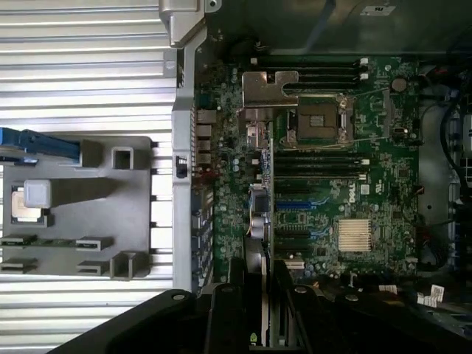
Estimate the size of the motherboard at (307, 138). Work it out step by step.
Actual size ≈ 30.3 cm
Edges: (304, 56), (314, 278)
Size in the image = √((314 − 304)² + (278 − 56)²) = 222 px
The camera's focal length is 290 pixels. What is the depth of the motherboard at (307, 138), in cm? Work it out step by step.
Distance from the camera = focal length × actual size / size in the image = 290 × 30.3 / 222 = 39.6 cm
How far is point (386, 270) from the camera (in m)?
0.401
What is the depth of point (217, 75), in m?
0.404
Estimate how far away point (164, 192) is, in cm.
43.0
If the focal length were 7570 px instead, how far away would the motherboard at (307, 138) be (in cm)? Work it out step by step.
Distance from the camera = focal length × actual size / size in the image = 7570 × 30.3 / 222 = 1033.2 cm
